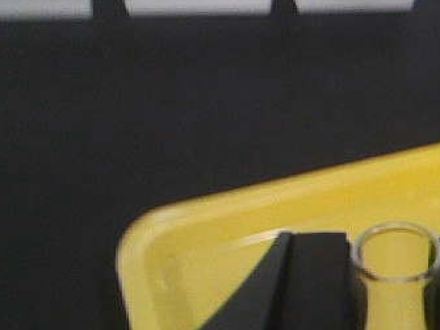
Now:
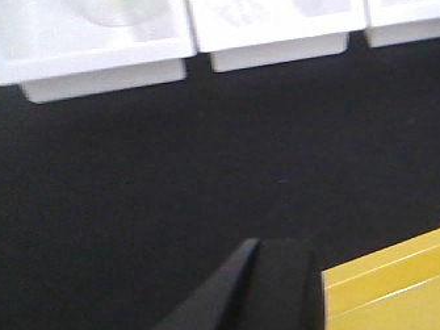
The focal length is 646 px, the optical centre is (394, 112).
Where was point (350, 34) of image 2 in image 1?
out of view
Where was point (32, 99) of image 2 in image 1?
out of view
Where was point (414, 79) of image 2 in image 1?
[339, 45]
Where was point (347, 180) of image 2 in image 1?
[262, 131]
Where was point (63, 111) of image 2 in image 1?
out of view
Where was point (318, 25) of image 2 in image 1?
out of view
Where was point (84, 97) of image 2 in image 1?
out of view
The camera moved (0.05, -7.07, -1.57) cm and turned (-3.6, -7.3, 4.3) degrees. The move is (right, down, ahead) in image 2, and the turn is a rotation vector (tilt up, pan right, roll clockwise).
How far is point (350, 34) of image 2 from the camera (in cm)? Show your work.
Same point in image 1: out of view, so can't triangulate
Depth by eye ≈ 66.5 cm
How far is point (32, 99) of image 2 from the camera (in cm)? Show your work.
Same point in image 1: out of view, so can't triangulate
Depth by eye ≈ 55.8 cm
